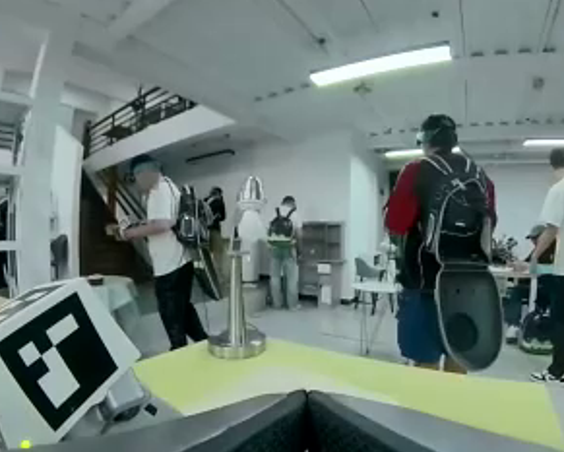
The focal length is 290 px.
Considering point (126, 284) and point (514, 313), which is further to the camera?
point (514, 313)

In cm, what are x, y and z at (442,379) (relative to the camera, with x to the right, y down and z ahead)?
(32.9, 31.5, 49.6)

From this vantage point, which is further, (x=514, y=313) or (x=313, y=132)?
(x=313, y=132)

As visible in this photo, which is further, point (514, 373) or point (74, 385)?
point (514, 373)

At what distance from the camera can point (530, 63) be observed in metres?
2.181

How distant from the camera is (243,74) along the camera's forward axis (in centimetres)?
319.2

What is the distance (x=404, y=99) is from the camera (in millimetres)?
3476

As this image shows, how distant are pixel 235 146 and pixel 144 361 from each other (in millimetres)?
4984

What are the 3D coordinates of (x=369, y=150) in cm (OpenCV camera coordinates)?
(156.4, -139.6, 507.7)

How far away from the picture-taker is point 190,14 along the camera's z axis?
218.6 centimetres

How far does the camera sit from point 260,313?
3818mm

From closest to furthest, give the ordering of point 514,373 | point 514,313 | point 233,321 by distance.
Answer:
point 233,321, point 514,373, point 514,313

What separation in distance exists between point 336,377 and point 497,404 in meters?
0.320

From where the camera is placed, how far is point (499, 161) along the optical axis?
4413 mm

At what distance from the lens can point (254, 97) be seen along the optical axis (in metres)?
3.769

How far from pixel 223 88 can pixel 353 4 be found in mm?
1929

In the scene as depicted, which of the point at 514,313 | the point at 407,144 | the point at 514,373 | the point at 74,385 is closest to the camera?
the point at 74,385

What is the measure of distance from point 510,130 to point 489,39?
7.522 ft

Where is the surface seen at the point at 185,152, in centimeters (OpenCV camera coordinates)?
(-196.7, -150.1, 577.1)

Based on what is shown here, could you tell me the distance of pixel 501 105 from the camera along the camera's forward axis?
124.64 inches

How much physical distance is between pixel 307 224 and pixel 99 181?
4.495m

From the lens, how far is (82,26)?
200.8 centimetres

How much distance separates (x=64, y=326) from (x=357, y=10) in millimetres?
2746
